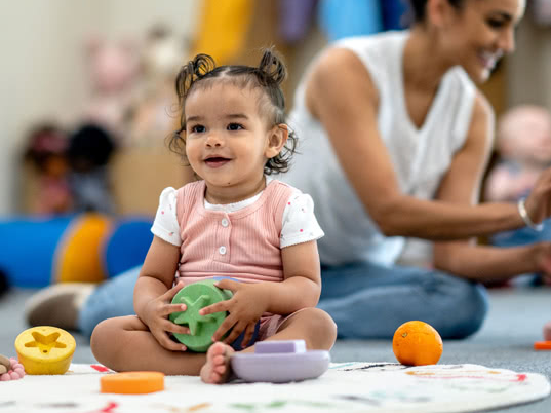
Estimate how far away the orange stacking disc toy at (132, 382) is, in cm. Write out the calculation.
Edges: (99, 382), (164, 382)
Real span: about 8.4 cm
Apparent span = 164 - 99 = 65 px
Focal length: about 1520 px
Distance from the camera = focal length * real span / apparent span = 1520 * 8.4 / 65 = 196.4 cm
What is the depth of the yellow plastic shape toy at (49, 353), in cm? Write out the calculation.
Edges: (14, 348), (75, 348)
Real span: about 8.9 cm
Apparent span = 75 - 14 = 61 px
Distance from the camera = focal length * real span / apparent span = 1520 * 8.9 / 61 = 221.8 cm
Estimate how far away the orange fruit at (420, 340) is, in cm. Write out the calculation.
Edges: (391, 343), (443, 343)
Real span: about 7.5 cm
Apparent span = 443 - 391 = 52 px
Distance from the camera = focal length * real span / apparent span = 1520 * 7.5 / 52 = 219.2 cm
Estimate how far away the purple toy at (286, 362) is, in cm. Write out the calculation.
Edges: (230, 363), (330, 359)
Real span: about 13.2 cm
Apparent span = sqrt((330 - 230)^2 + (363 - 359)^2) = 100 px
Distance from the camera = focal length * real span / apparent span = 1520 * 13.2 / 100 = 200.6 cm
